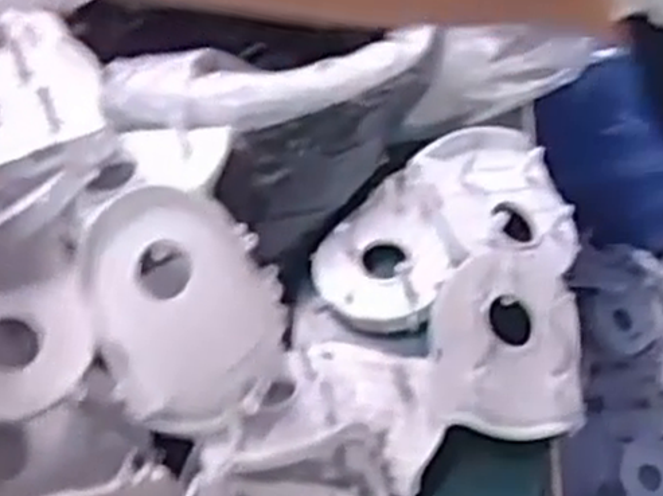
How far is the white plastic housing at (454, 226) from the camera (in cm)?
50.0
